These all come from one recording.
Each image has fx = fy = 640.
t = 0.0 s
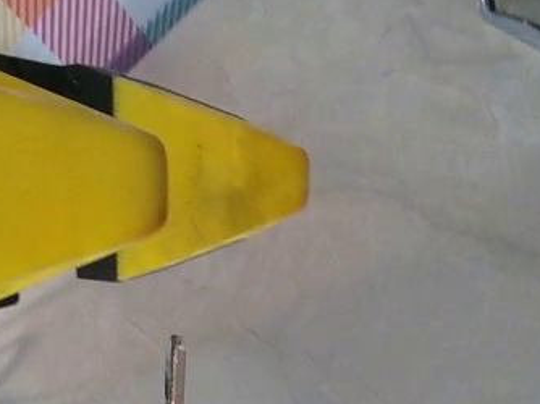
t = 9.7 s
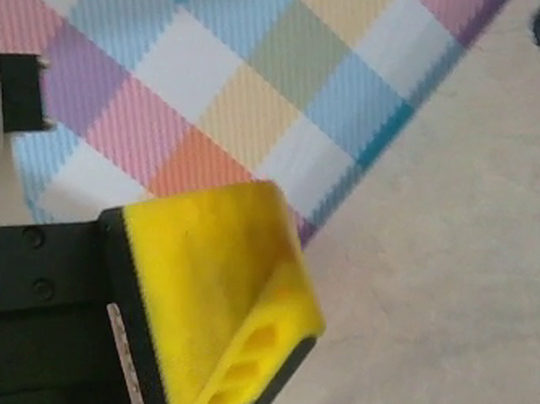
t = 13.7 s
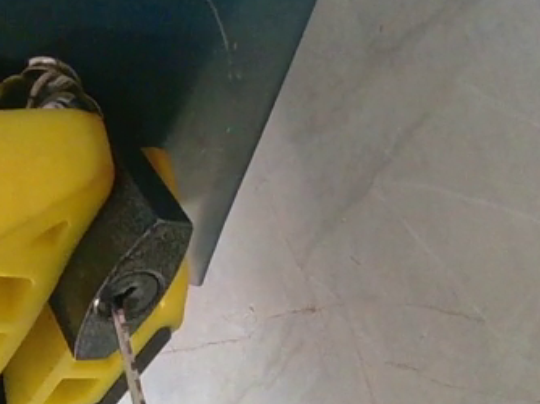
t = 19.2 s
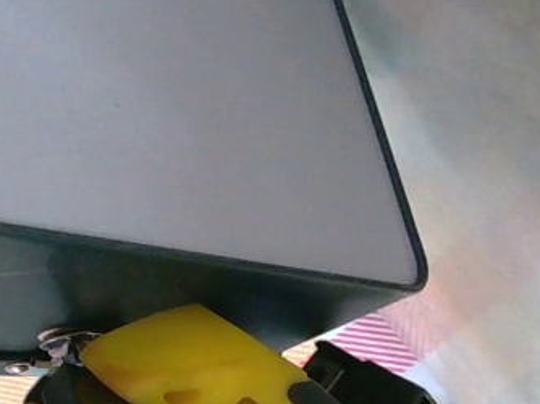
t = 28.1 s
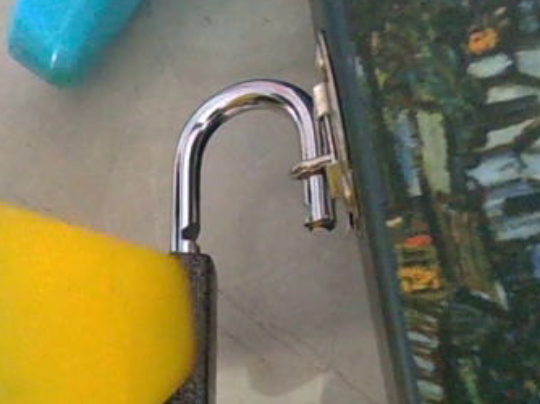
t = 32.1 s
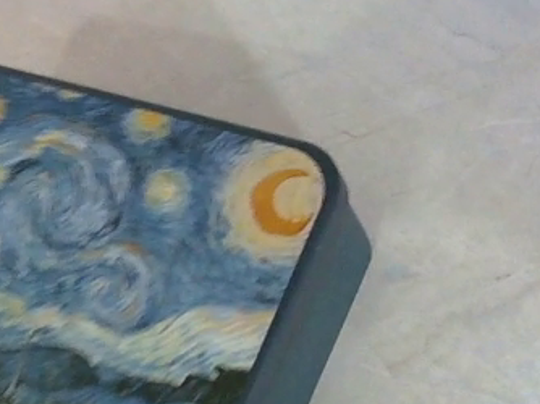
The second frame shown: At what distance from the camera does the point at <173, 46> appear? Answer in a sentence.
The point at <173, 46> sits 69.5 cm from the camera.
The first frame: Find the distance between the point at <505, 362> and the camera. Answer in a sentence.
The distance between the lens and the point at <505, 362> is 32.5 cm.
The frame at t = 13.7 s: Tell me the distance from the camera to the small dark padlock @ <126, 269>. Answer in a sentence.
The picture puts the small dark padlock @ <126, 269> at a depth of 9.7 cm.
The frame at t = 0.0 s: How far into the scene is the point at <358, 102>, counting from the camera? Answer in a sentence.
The z-distance from the camera to the point at <358, 102> is 47.2 cm.
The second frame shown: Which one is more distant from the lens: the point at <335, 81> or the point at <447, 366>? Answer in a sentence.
Of the point at <335, 81> and the point at <447, 366>, the camera is farther from the point at <335, 81>.
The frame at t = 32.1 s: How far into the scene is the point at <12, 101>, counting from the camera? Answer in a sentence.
The distance between the camera and the point at <12, 101> comes out to 22.7 cm.
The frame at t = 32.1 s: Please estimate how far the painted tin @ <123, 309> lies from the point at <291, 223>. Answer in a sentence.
The 3D distance between the painted tin @ <123, 309> and the point at <291, 223> comes to 5.6 cm.
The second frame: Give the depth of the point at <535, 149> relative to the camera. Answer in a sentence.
From where the picture was taken, the point at <535, 149> is about 51.2 cm away.
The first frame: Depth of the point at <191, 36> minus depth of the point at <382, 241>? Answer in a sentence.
Subtracting the depth of the point at <382, 241> from that of the point at <191, 36> gives 23.0 cm.
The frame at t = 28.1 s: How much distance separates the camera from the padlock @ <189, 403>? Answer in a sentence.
The depth at the padlock @ <189, 403> is 8.8 cm.
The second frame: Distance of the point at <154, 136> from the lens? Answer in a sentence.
From the look of it, the point at <154, 136> is 70.4 cm from the camera.
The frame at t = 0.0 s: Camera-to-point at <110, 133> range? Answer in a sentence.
The point at <110, 133> sits 9.1 cm from the camera.
